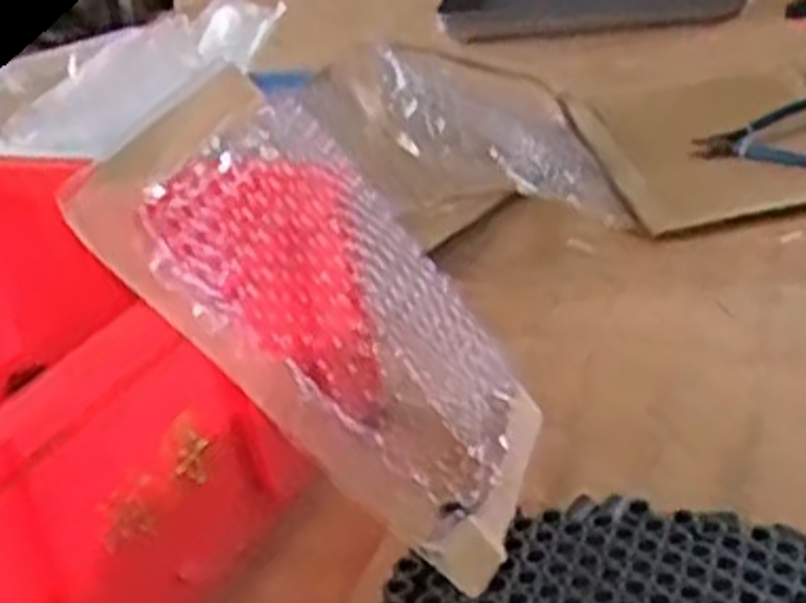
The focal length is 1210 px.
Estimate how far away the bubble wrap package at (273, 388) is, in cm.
60.4
